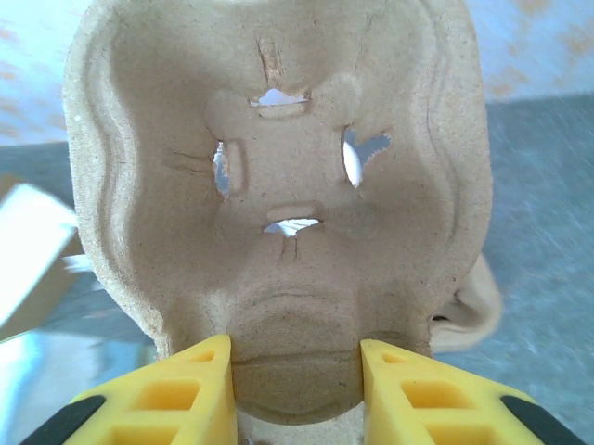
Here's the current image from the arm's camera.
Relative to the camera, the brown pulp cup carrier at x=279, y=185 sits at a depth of 12 cm.
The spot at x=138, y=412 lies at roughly 6 cm from the camera.
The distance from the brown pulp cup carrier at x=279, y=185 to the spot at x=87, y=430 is 9 cm.
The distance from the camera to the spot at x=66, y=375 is 49 cm.
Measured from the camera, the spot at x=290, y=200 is 12 cm away.
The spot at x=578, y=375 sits 37 cm from the camera.
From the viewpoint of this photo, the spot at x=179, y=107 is 11 cm away.
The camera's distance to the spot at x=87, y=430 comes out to 5 cm.
